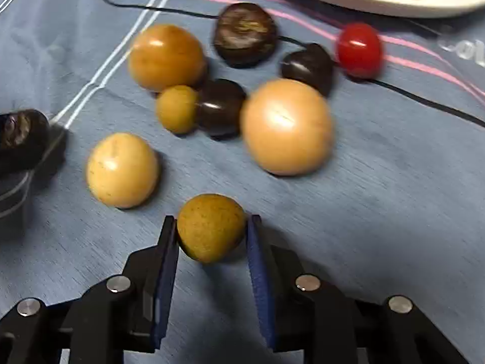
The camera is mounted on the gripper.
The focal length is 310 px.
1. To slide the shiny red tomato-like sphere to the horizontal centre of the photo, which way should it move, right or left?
Left
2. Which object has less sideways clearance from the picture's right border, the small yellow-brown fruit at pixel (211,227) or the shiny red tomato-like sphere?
The shiny red tomato-like sphere
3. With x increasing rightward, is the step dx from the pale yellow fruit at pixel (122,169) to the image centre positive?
Yes
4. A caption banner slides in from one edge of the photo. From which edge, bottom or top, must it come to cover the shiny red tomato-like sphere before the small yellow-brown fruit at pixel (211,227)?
Top
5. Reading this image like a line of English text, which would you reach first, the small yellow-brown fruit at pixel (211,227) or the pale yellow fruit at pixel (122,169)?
The pale yellow fruit
